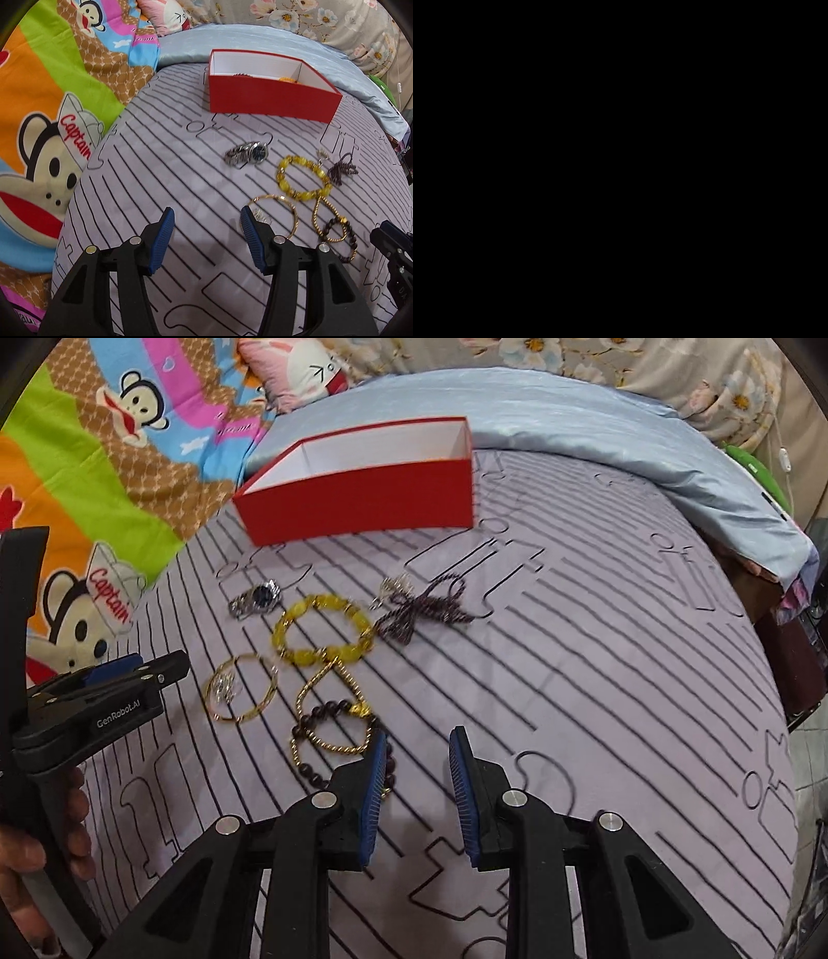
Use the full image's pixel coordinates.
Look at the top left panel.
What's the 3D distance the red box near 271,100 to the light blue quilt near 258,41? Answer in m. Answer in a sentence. The red box near 271,100 and the light blue quilt near 258,41 are 0.513 m apart.
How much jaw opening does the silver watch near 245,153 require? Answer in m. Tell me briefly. For the silver watch near 245,153, the width is 0.025 m.
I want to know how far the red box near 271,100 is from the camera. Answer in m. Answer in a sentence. The red box near 271,100 is at a depth of 0.210 m.
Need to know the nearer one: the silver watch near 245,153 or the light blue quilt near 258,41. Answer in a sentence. Of the silver watch near 245,153 and the light blue quilt near 258,41, the shallower in depth is the silver watch.
